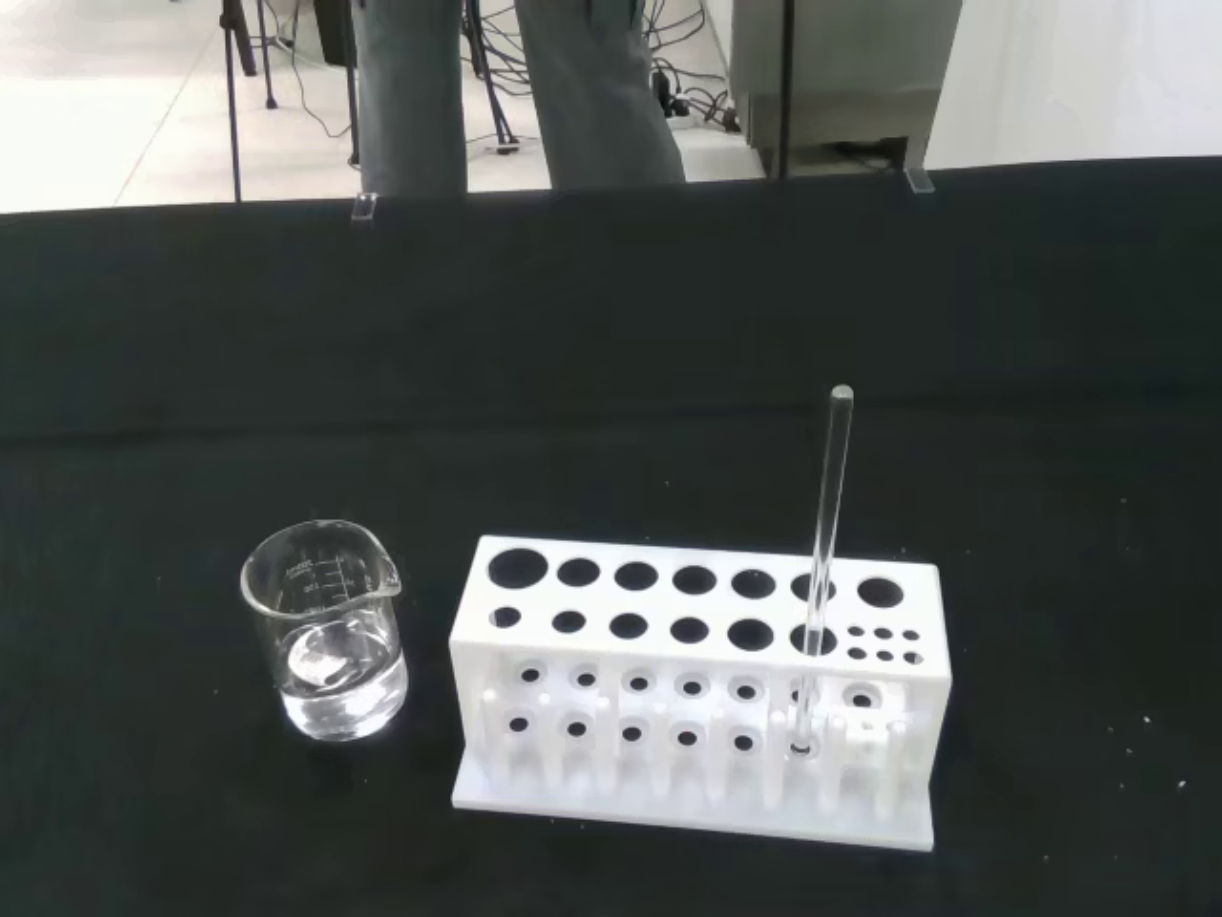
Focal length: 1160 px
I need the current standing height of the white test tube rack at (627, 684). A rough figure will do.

Roughly 9 cm.

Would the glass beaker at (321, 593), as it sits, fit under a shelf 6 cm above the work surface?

No.

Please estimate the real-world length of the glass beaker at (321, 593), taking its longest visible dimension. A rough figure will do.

Roughly 11 cm.

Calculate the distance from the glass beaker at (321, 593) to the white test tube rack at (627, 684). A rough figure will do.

Roughly 18 cm.

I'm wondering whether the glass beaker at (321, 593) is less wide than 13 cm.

Yes.

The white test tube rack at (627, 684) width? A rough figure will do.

Roughly 13 cm.

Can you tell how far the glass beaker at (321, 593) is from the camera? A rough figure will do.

Roughly 61 cm.

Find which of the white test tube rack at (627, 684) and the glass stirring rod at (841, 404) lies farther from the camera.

The white test tube rack.

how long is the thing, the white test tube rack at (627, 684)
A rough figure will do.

Roughly 23 cm.

